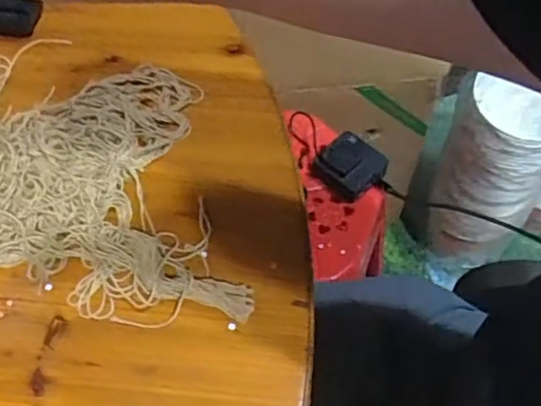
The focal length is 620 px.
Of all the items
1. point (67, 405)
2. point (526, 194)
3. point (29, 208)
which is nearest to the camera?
point (67, 405)

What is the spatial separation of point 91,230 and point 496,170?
2.452 ft

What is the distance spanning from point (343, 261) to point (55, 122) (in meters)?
0.419

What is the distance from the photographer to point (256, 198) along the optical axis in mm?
517

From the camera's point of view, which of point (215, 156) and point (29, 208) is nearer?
point (29, 208)

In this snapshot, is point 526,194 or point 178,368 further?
point 526,194

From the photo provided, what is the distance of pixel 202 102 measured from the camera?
57.3 cm

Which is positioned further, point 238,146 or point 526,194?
point 526,194

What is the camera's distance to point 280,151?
543 millimetres

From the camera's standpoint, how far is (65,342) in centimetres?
44.9

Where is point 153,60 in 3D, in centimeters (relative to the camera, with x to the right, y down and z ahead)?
(-11.2, -13.5, 59.7)

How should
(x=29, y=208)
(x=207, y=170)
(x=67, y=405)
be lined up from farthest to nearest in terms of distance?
(x=207, y=170), (x=29, y=208), (x=67, y=405)

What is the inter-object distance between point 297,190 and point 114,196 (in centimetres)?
15.0

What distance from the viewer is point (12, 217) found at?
48.5cm

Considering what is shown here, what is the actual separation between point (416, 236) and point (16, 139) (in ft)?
3.217

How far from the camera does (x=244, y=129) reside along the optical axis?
1.843 feet

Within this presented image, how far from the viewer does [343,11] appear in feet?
0.880

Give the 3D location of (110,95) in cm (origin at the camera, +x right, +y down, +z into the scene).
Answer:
(-14.4, -9.6, 56.0)

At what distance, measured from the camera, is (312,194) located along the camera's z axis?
2.797ft

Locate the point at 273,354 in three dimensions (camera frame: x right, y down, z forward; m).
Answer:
(0.002, 0.109, 0.445)

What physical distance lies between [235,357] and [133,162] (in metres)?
0.190

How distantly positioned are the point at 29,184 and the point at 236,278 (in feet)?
0.601

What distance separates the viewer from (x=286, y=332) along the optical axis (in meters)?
0.455
